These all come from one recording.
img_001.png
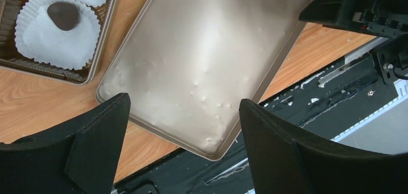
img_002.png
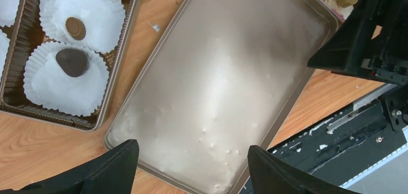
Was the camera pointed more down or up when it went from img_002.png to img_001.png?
down

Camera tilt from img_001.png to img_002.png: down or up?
up

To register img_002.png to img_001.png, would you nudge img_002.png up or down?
up

